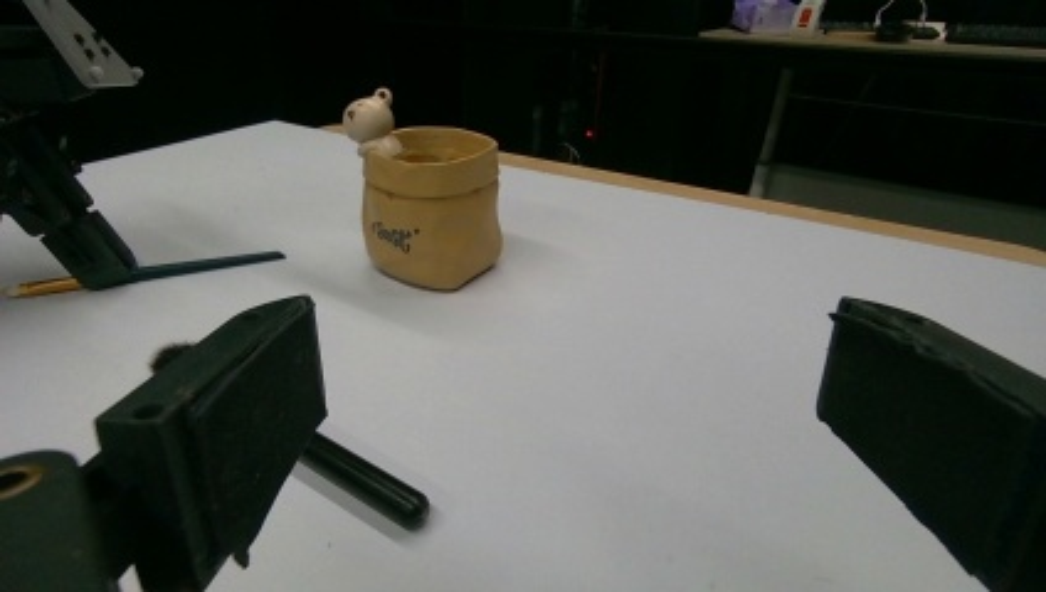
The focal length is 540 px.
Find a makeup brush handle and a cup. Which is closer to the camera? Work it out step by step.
Makeup brush handle: at (373, 484), depth ≈ 17.9 cm
Cup: at (432, 208), depth ≈ 28.5 cm
Depths: 17.9 < 28.5
Closer: makeup brush handle
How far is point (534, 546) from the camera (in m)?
0.171
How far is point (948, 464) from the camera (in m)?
0.069
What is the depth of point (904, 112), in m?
1.377
